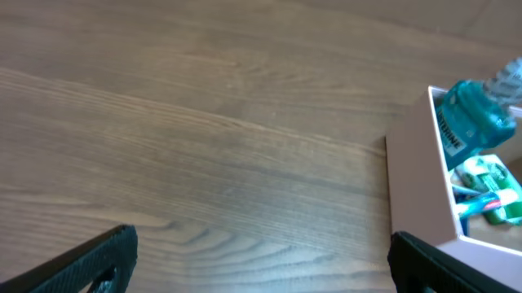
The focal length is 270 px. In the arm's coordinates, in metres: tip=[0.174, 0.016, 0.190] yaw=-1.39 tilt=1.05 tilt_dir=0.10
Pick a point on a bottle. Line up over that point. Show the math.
Bottle: at (477, 123)
Where the gripper would land: (231, 292)
Offset right in the picture ≈ 0.232 m
Offset up in the picture ≈ 0.145 m
Picture right, in the arm's axes = (cos(yaw), sin(yaw)) = (cos(-1.39), sin(-1.39)) = (0.180, -0.984)
Picture up, in the arm's axes = (-sin(yaw), cos(yaw)) = (0.984, 0.180)
Move = offset right × picture right + offset up × picture up = 0.232 × (0.180, -0.984) + 0.145 × (0.984, 0.180) = (0.184, -0.202) m
Target = tip + move = (0.174, 0.016) + (0.184, -0.202) = (0.358, -0.186) m
Distance to move = √(0.184² + (-0.202)²) = 0.273 m
Lined up already (within 0.02 m)? 0.273 ≥ 0.02, so no
